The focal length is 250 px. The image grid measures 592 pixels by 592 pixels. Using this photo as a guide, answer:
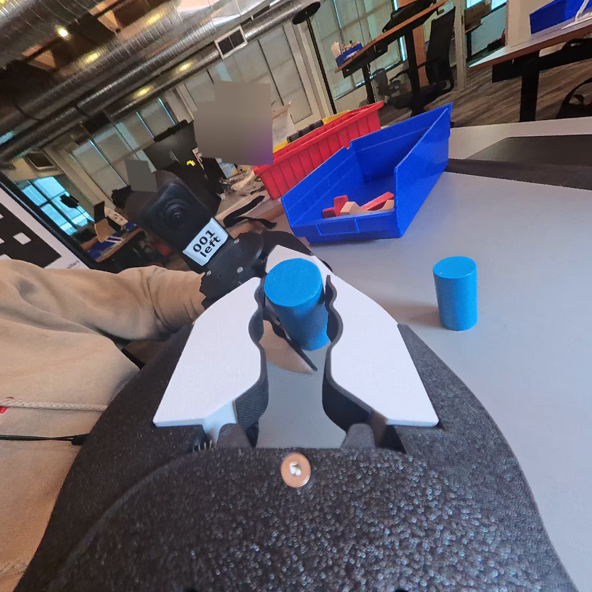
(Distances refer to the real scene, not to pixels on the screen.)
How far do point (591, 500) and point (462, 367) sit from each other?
87 mm

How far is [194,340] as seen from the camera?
86mm

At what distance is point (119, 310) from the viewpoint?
0.37 m

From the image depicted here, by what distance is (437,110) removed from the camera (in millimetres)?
458

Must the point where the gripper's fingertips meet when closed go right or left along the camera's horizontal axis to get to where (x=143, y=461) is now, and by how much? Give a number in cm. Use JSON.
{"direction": "left", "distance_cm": 3.3}

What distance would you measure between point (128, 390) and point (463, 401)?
0.301 feet

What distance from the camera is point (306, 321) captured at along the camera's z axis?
0.421 ft

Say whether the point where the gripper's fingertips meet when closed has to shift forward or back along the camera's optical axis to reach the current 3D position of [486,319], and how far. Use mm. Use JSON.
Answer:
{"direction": "forward", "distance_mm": 74}

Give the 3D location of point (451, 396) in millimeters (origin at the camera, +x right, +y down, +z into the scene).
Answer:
(42, 27, 68)

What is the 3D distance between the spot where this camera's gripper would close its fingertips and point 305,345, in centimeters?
4.0

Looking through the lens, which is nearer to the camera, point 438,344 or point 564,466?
point 564,466

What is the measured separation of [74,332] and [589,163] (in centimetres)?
67.9

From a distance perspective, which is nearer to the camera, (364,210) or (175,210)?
(175,210)

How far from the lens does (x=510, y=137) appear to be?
47.1 cm

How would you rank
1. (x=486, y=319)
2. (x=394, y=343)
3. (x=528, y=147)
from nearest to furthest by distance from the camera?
(x=394, y=343) < (x=486, y=319) < (x=528, y=147)

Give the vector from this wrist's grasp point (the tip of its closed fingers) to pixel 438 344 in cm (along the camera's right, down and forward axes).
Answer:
(12.7, 5.1, 7.6)

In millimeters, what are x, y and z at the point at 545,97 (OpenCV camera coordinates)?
(2522, -2005, 2506)

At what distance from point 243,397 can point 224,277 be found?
16.2cm

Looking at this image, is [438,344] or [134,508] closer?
[134,508]

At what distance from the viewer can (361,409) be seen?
65 millimetres

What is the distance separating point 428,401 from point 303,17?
4957 millimetres

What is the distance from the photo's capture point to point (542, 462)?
0.14m

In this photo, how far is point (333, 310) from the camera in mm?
101

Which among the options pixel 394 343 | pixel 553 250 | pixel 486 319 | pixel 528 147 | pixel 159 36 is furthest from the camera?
pixel 159 36

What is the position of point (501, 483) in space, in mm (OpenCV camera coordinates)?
(42, 38, 51)

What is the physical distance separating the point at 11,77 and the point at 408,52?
5.51 m

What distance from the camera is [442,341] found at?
220 mm
